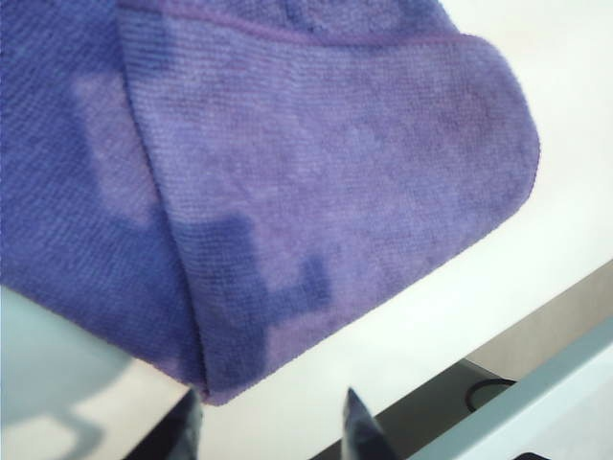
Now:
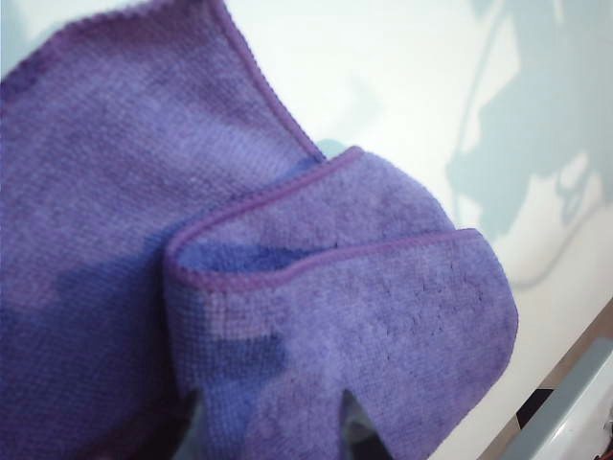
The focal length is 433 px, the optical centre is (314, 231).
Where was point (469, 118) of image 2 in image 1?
out of view
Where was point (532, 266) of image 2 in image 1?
[593, 127]
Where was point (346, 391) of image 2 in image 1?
[326, 188]
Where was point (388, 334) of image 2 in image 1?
[376, 141]
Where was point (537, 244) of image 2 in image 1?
[602, 102]
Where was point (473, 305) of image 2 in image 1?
[478, 121]
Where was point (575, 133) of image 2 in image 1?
out of view
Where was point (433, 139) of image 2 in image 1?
out of view
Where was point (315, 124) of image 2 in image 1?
out of view
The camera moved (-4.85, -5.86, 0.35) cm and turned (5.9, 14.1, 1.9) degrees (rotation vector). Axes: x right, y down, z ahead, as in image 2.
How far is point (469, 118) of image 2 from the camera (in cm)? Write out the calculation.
Same point in image 1: out of view, so can't triangulate
Estimated depth: about 21.6 cm
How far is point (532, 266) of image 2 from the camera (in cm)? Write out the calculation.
Same point in image 1: (593, 127)
Lens distortion: small
Corrected for the turn = (593, 127) rotated by (-5.9, -14.1, -1.9) degrees = (455, 176)
Disparity in y = 176 - 266 = -90 px
Pixels from centre = 176 - 231 = -55 px
Depth = (focal length * move down - pixels from centre * move ahead) / disparity = (433 * (-5.86) - (-55) * 0.35) / (-90) = (-2537.38 - (-19.25)) / (-90) = -2518.13 / (-90) = 28.0 cm
